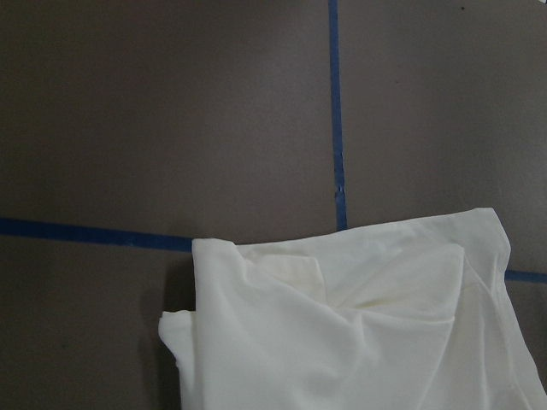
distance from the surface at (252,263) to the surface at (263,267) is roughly 1.1 centimeters
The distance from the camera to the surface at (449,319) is 34.3 centimeters.
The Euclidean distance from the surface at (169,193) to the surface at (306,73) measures 17.4 centimeters.
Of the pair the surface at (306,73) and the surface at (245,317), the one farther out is the surface at (306,73).
